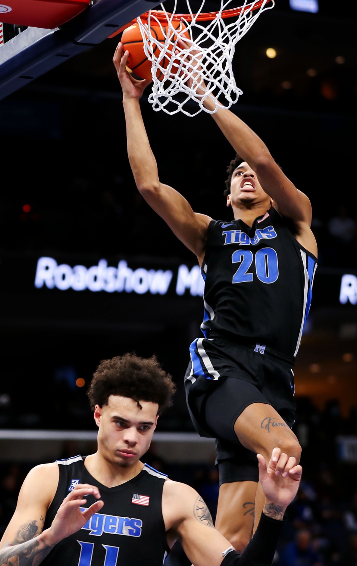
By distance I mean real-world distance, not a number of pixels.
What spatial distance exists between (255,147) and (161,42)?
78cm

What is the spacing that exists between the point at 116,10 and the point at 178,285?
17.9 meters

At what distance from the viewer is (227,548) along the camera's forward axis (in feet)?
19.5

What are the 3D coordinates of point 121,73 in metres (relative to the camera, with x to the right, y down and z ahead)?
(-0.30, -1.11, 7.84)

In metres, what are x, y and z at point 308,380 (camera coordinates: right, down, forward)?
(3.92, 2.94, 44.62)

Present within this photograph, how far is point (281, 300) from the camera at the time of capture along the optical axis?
7480mm

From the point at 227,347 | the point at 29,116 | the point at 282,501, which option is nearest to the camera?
the point at 282,501

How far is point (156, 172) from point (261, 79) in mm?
24542

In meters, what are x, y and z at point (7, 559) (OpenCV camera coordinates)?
(-0.65, 1.06, 5.67)

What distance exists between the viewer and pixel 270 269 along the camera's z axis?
300 inches

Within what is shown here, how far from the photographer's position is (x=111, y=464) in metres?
6.30

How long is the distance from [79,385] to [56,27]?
24144mm

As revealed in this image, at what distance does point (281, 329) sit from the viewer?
7410 millimetres

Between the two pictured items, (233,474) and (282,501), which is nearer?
(282,501)

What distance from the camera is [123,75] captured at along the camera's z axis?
7.84 m

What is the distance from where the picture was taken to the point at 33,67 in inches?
295

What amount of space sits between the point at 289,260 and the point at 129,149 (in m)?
1.02

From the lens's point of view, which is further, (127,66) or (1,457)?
(1,457)

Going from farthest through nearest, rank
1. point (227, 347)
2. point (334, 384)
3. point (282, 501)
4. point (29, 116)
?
point (334, 384)
point (29, 116)
point (227, 347)
point (282, 501)

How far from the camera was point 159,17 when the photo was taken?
7.87 meters

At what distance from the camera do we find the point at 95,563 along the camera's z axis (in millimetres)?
5918

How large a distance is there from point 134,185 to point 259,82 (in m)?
5.02

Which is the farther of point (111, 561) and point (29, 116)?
point (29, 116)
